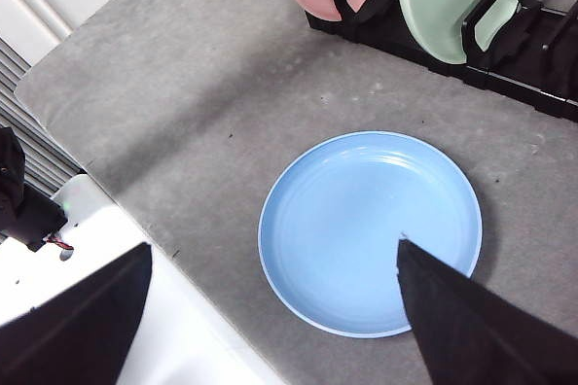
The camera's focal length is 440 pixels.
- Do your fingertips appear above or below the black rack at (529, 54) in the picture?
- below
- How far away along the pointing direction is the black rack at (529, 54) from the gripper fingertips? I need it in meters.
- 0.353 m
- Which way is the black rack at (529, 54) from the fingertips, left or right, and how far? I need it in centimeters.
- 26.2 cm to the right
